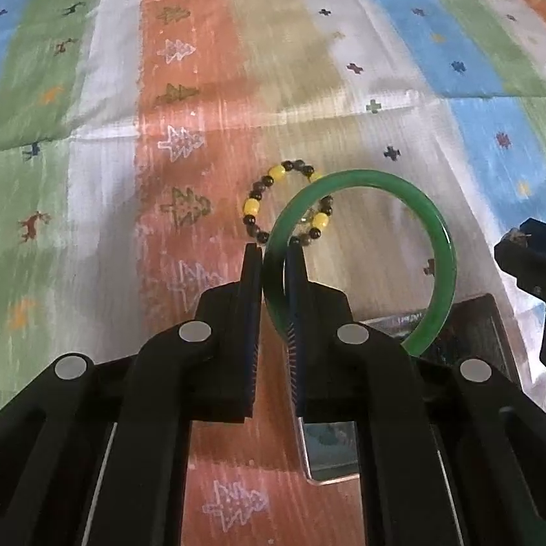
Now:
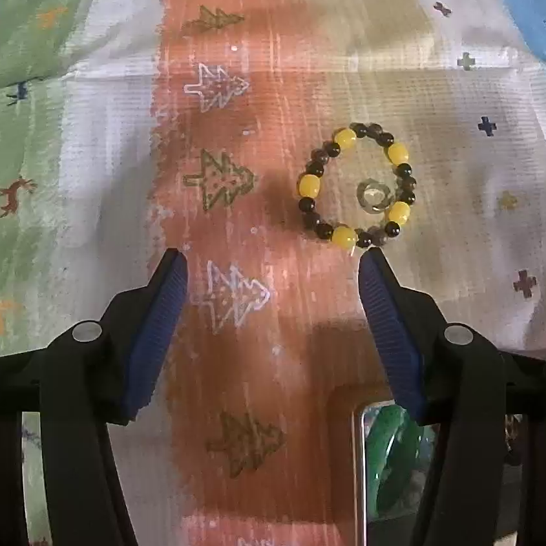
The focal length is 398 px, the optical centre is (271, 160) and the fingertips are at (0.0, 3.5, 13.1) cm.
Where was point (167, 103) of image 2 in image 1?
[146, 156]
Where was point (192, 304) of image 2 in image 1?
[169, 290]
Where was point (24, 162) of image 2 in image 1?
[39, 202]
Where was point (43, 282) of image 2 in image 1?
[58, 285]
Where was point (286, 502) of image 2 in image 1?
[251, 450]
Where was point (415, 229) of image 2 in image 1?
[334, 232]
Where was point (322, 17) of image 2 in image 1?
[258, 86]
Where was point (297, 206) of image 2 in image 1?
[242, 221]
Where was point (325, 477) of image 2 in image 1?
[284, 430]
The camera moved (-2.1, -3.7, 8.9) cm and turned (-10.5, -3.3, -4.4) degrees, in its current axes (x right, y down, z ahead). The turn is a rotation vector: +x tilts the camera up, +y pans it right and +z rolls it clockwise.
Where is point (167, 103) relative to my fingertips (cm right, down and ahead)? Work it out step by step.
In image 1: (146, 156)
Lens distortion: small
Corrected for the turn = (146, 156) rotated by (10.5, 3.3, 4.4) degrees = (172, 74)
Parallax in y = 74 - 103 = -29 px
Pixels from centre = 74 - 160 = -86 px
Depth = (focal length * move down - pixels from centre * move ahead) / parallax = (398 * (-3.7) - (-86) * 8.9) / (-29) = (-1472.6 - (-765.4)) / (-29) = -707.2 / (-29) = 24.4 cm
Right of the camera ≈ -6.6 cm
Down from the camera ≈ -3.6 cm
From the fingertips = (right, down, depth) - fingertips = (-6.6, -3.6, 24.4) - (0.0, 3.5, 13.1) = (-6.6, -7.1, 11.3) cm
Between the fingers? no
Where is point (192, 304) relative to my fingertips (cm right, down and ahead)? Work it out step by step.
In image 1: (169, 290)
Lens distortion: small
Corrected for the turn = (169, 290) rotated by (10.5, 3.3, 4.4) degrees = (190, 205)
Parallax in y = 205 - 304 = -99 px
Pixels from centre = 205 - 160 = 45 px
Depth = (focal length * move down - pixels from centre * move ahead) / parallax = (398 * (-3.7) - 45 * 8.9) / (-99) = (-1472.6 - 400.5) / (-99) = -1873.1 / (-99) = 18.9 cm
Right of the camera ≈ -4.0 cm
Down from the camera ≈ 7.3 cm
From the fingertips = (right, down, depth) - fingertips = (-4.0, 7.3, 18.9) - (0.0, 3.5, 13.1) = (-4.0, 3.8, 5.8) cm
Between the fingers? no
